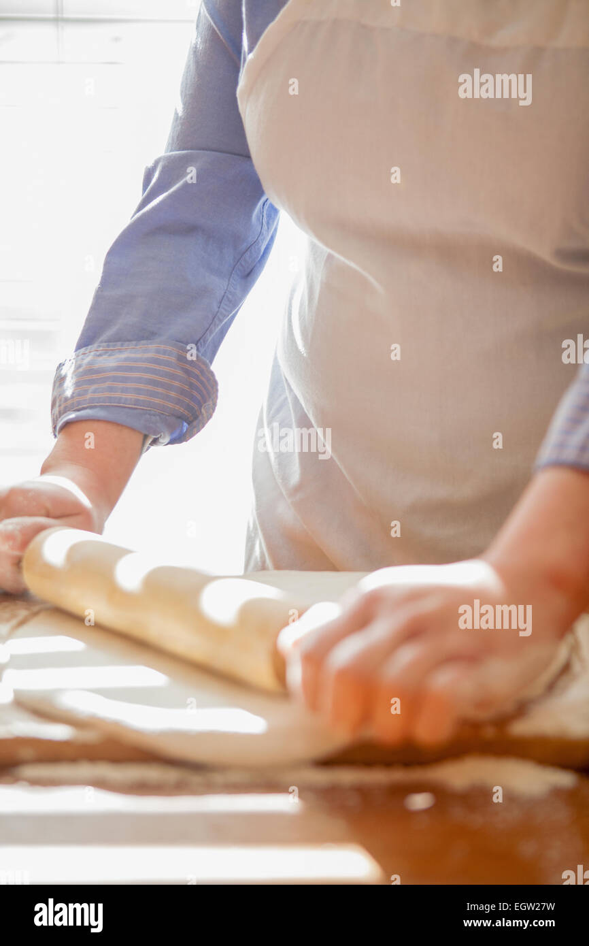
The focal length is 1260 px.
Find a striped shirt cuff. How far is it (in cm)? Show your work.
Position in the image: (138, 387)
Opposite edges: (55, 381), (215, 393)
Apparent size = √((215 - 55)² + (393 - 381)²) = 160 px
Physical size ≈ 14.0 cm
Depth = focal length × physical size / apparent size = 1260 × 14.0 / 160 = 110.2 cm
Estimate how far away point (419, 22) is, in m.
0.968
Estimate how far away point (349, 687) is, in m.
0.649
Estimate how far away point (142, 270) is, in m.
1.137
